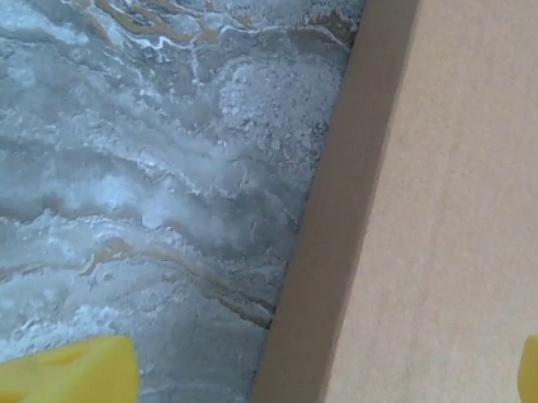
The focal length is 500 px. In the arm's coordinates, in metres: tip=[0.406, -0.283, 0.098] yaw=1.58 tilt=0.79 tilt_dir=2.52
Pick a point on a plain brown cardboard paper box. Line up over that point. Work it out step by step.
Plain brown cardboard paper box: pixel (515, 188)
Going straight down, the gripper lands at: (202, 320)
Offset right in the image ≈ 0.085 m
Offset up in the image ≈ 0.041 m
Image right, in the arm's axes = (cos(yaw), sin(yaw)) = (cos(1.58), sin(1.58)) = (-0.009, 1.000)
Image up, in the arm's axes = (-sin(yaw), cos(yaw)) = (-1.000, -0.009)
Move = offset right · image right + offset up · image up = 0.085 · (-0.009, 1.000) + 0.041 · (-1.000, -0.009) = (-0.042, 0.085) m
Target = tip + move = (0.406, -0.283) + (-0.042, 0.085) = (0.364, -0.198) m
Distance to move = √((-0.042)² + 0.085²) = 0.095 m
Lined up already (within 0.02 m)? 0.095 ≥ 0.02, so no
